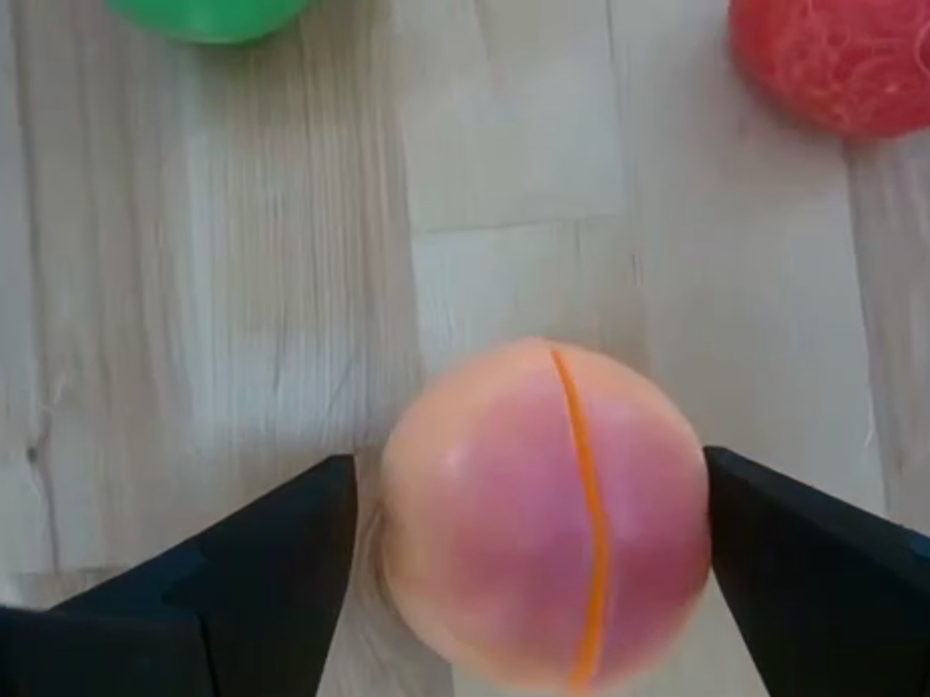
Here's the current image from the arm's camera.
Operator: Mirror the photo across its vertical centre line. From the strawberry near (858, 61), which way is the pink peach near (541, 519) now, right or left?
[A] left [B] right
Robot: [B]
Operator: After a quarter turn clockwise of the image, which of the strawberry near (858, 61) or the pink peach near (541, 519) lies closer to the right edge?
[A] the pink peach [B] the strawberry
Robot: [B]
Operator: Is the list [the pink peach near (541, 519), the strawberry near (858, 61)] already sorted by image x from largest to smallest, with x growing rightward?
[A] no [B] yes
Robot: [A]
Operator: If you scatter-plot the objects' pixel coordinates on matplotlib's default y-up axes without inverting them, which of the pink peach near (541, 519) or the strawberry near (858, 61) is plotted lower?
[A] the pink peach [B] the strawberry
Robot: [B]
